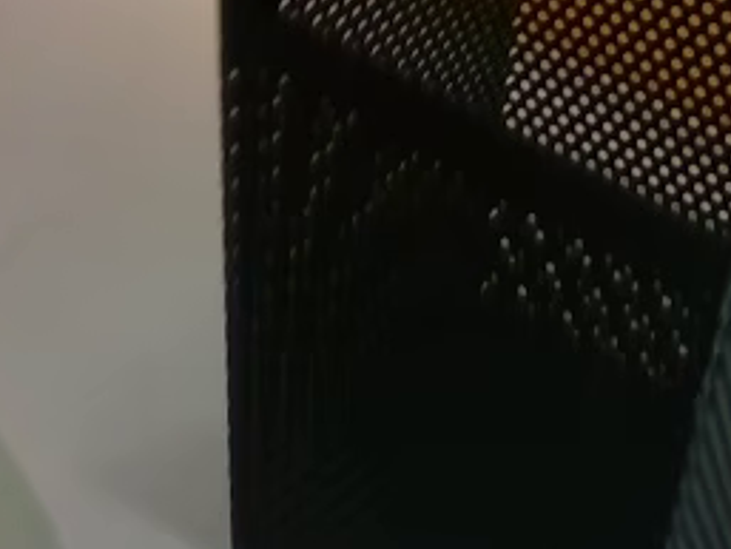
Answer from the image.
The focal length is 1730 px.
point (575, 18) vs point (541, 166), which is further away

Point (575, 18).

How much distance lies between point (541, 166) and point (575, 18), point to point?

Approx. 3.2 in.

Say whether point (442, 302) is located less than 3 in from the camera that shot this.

No.

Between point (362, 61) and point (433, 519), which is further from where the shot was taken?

Point (433, 519).

